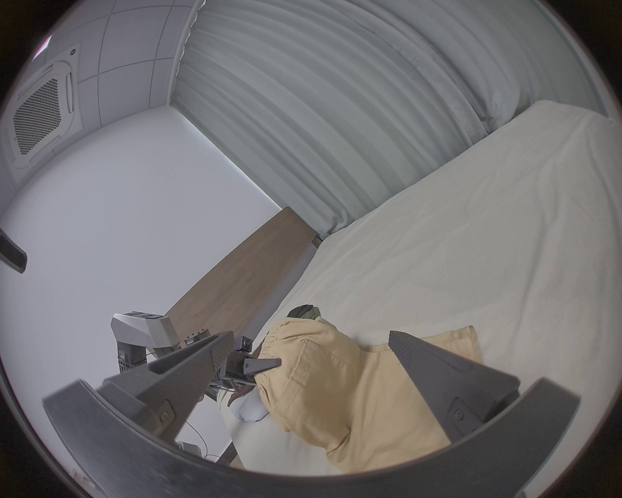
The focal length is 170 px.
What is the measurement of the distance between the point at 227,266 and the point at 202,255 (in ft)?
0.663

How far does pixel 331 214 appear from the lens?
1.382m

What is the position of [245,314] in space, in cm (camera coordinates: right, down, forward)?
(-40.6, 41.0, 97.3)

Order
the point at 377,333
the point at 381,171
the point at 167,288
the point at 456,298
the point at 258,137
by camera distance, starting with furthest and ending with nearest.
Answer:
the point at 258,137
the point at 381,171
the point at 167,288
the point at 377,333
the point at 456,298

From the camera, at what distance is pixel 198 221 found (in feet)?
3.577

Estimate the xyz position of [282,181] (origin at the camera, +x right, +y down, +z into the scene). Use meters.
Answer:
(-0.237, -0.580, 1.378)

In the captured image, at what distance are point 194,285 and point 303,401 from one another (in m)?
0.977

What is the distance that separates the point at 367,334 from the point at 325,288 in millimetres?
398

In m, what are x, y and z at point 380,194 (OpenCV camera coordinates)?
(0.491, -0.385, 1.105)

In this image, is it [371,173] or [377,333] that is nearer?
[377,333]

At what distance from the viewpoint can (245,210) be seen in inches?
53.22

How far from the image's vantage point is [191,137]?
4.218 ft

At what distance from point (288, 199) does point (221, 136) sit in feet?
2.998

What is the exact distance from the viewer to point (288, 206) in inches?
59.68

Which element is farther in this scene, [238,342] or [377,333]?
[377,333]

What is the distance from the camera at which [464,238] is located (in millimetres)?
341

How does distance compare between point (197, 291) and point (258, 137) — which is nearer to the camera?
point (197, 291)

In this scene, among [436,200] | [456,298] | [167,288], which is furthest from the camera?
[167,288]

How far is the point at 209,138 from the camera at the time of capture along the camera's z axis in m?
1.346

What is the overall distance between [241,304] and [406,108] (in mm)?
1533

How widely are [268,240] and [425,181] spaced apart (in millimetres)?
1146

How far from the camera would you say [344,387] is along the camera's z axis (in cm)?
24.9

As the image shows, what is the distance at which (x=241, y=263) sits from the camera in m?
1.099
